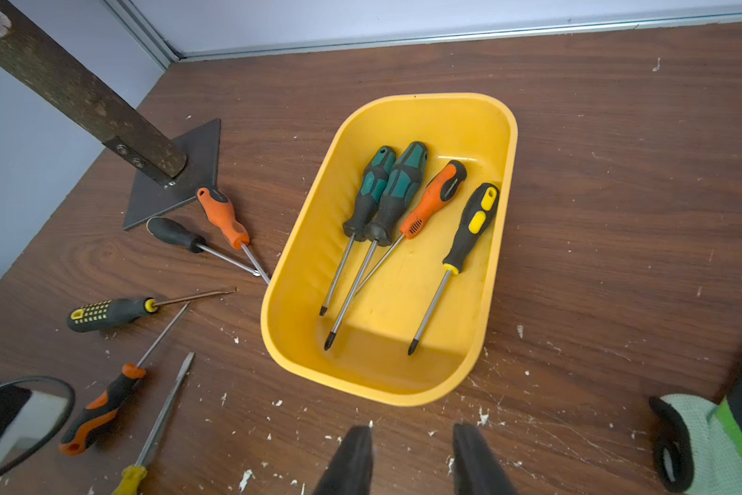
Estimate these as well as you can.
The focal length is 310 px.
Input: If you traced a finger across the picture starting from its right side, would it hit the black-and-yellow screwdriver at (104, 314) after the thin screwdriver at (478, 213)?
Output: yes
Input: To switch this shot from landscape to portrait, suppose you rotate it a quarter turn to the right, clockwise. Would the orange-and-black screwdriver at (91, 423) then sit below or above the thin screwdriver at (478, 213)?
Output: above
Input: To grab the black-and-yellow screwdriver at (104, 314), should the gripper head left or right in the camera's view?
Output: left
